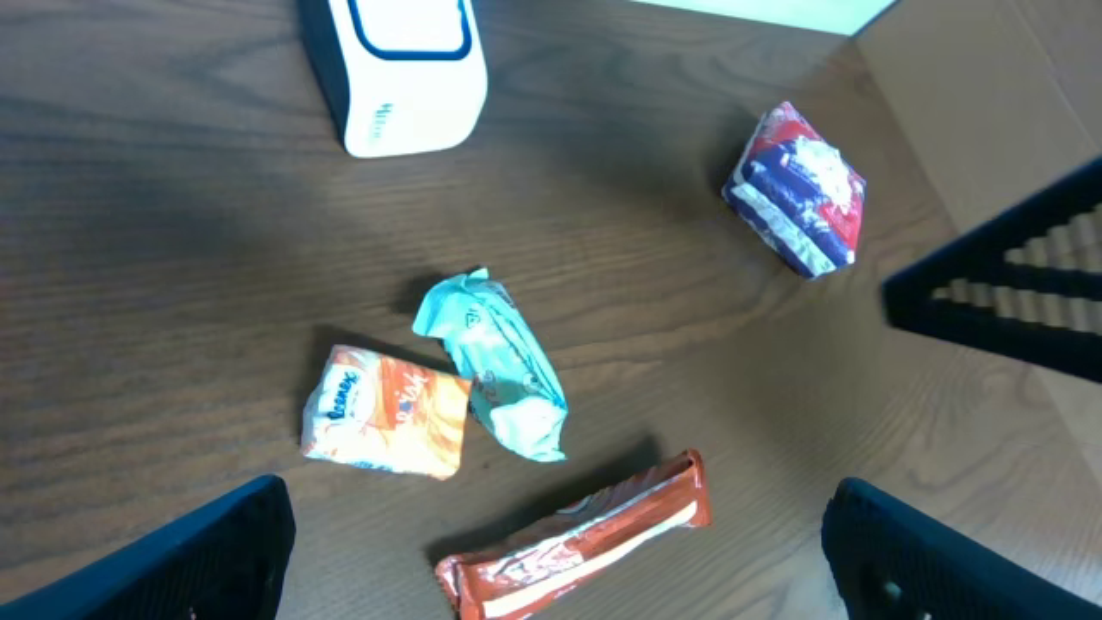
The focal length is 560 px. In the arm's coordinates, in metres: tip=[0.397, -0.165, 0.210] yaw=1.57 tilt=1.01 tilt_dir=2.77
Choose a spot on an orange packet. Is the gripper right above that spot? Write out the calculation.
Orange packet: pixel (384, 415)
Going straight down, the gripper lands at: (320, 554)
Offset right in the picture: about 0.012 m
Offset up in the picture: about 0.061 m
Picture right, in the arm's axes = (cos(yaw), sin(yaw)) = (cos(1.57), sin(1.57)) = (0.001, 1.000)
Picture up, in the arm's axes = (-sin(yaw), cos(yaw)) = (-1.000, 0.001)
Move = offset right * picture right + offset up * picture up = 0.012 * (0.001, 1.000) + 0.061 * (-1.000, 0.001) = (-0.061, 0.012) m
New position = tip + move = (0.397, -0.165) + (-0.061, 0.012) = (0.336, -0.153) m
Length of the move = sqrt((-0.061)^2 + 0.012^2) = 0.062 m
Lined up (within 0.02 m)? 0.062 >= 0.02, so no
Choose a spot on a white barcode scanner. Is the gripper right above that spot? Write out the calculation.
White barcode scanner: pixel (391, 49)
Going straight down, the gripper lands at: (320, 554)
Offset right in the picture: about -0.024 m (as if seen from straight overhead; perspective puts the point's pixel right of the landing spot)
Offset up in the picture: about 0.253 m
Picture right, in the arm's axes = (cos(yaw), sin(yaw)) = (cos(1.57), sin(1.57)) = (0.001, 1.000)
Picture up, in the arm's axes = (-sin(yaw), cos(yaw)) = (-1.000, 0.001)
Move = offset right * picture right + offset up * picture up = -0.024 * (0.001, 1.000) + 0.253 * (-1.000, 0.001) = (-0.253, -0.024) m
New position = tip + move = (0.397, -0.165) + (-0.253, -0.024) = (0.144, -0.189) m
Length of the move = sqrt((-0.253)^2 + (-0.024)^2) = 0.254 m
Lined up (within 0.02 m)? 0.254 >= 0.02, so no
